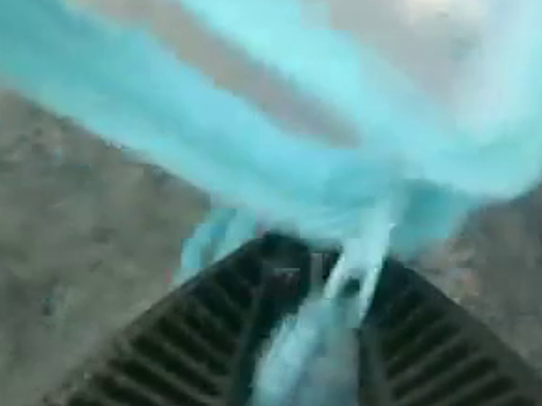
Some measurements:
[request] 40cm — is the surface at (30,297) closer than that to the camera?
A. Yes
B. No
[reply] A.
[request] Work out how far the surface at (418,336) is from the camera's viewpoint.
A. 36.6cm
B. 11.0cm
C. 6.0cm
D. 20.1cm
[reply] B.
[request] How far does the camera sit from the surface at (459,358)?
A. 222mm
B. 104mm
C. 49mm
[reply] B.
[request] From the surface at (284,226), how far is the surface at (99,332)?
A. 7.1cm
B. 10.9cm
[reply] B.
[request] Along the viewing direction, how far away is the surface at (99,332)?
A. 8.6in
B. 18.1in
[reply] A.
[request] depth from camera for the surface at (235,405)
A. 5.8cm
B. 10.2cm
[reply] B.
